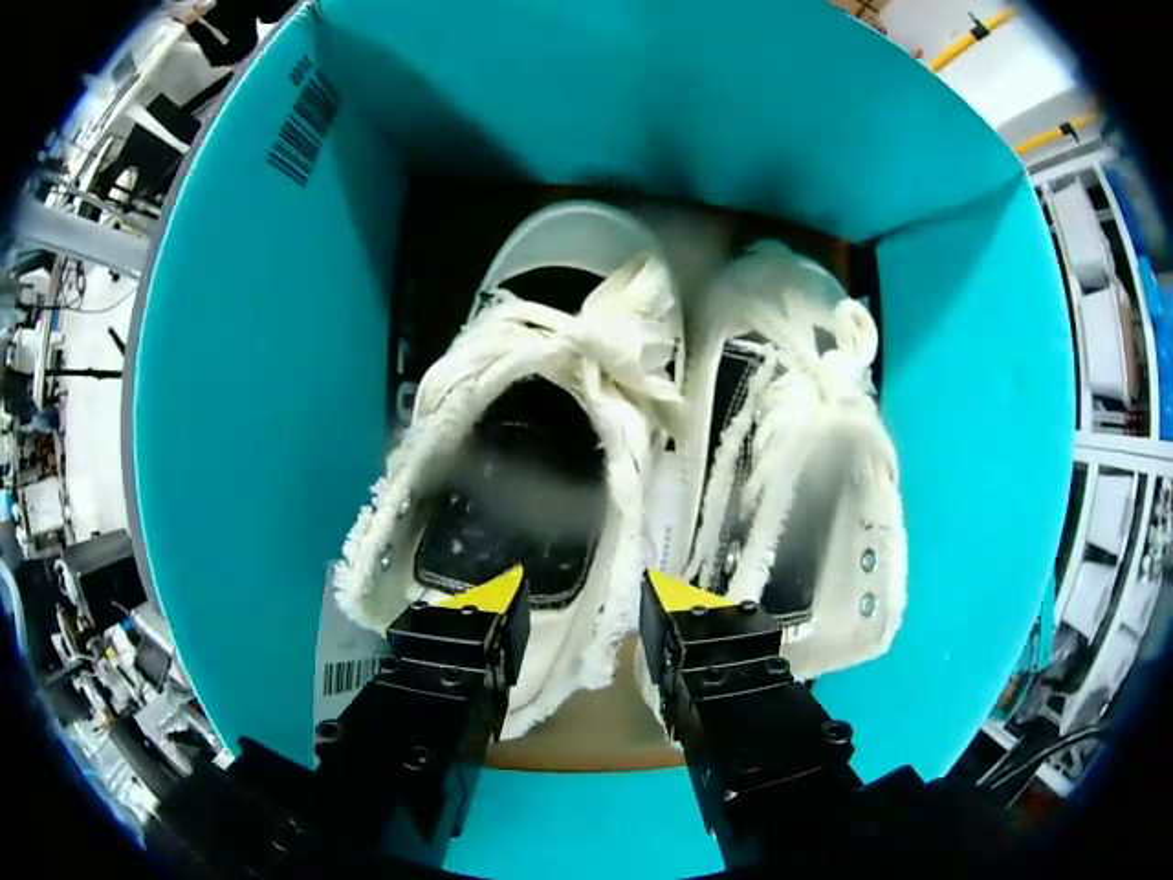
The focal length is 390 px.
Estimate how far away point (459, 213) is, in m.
0.18
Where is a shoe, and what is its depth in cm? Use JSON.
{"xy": [547, 411], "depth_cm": 13.5}
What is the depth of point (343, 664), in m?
0.11
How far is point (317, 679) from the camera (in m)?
0.09
